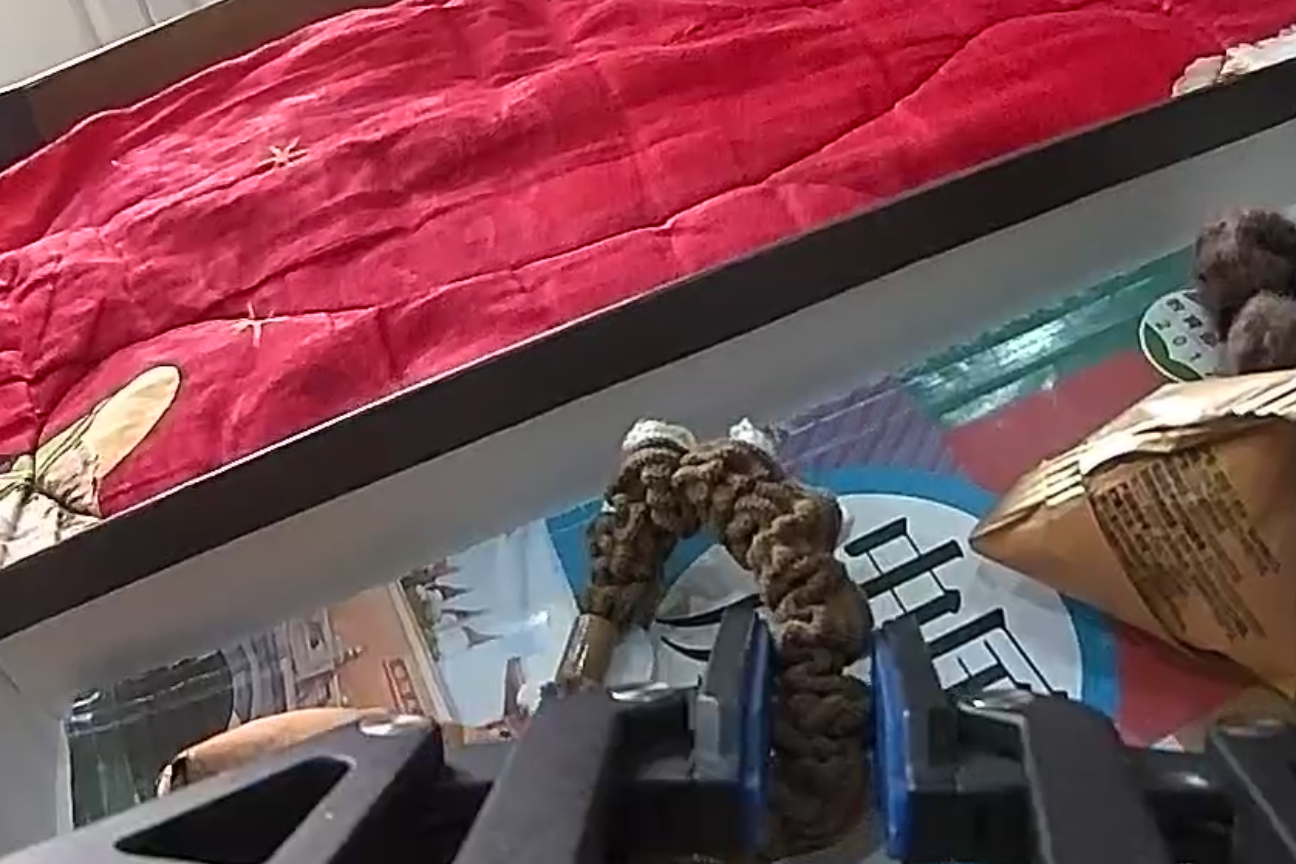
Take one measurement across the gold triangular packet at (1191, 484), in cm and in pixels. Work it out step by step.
True size ≈ 4.0 cm
Edges: (1129, 626), (1239, 377)
Size in pixels = √((1239 − 1129)² + (626 − 377)²) = 272 px
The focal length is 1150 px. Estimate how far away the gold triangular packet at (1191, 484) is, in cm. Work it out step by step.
Depth = focal length × true size / size in pixels = 1150 × 4.0 / 272 = 16.9 cm
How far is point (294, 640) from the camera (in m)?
0.195
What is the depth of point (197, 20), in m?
0.551
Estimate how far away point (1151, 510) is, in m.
0.158
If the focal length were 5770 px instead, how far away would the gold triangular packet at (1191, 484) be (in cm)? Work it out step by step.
Depth = focal length × true size / size in pixels = 5770 × 4.0 / 272 = 84.9 cm
